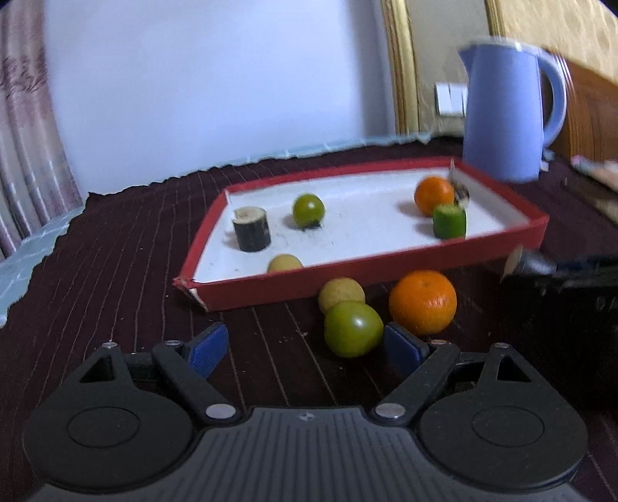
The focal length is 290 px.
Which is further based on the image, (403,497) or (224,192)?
(224,192)

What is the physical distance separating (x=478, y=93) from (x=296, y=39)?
1.964 ft

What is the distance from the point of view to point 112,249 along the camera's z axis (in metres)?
0.334

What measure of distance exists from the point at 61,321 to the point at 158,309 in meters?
0.132

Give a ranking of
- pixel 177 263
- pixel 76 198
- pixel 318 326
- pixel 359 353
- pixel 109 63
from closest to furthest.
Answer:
pixel 359 353
pixel 318 326
pixel 177 263
pixel 109 63
pixel 76 198

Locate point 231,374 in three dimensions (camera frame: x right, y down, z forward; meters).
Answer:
(-0.046, 0.072, 0.163)

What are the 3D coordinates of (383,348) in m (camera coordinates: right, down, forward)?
(0.047, 0.055, 0.165)

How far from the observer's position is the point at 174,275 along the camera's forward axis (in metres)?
0.260

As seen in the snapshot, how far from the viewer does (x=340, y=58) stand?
71.7 cm

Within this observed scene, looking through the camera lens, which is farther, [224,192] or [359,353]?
[224,192]

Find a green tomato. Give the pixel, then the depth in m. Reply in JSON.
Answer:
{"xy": [352, 329], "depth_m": 0.151}

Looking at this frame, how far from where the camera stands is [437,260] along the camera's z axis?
20.1 centimetres

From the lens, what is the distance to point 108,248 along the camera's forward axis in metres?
0.339

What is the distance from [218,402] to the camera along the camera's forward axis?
0.210 feet

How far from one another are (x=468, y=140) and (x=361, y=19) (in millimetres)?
577

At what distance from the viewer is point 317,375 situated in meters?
0.156

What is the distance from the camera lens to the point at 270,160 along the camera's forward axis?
0.554 metres

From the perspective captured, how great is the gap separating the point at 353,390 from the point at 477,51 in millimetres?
485
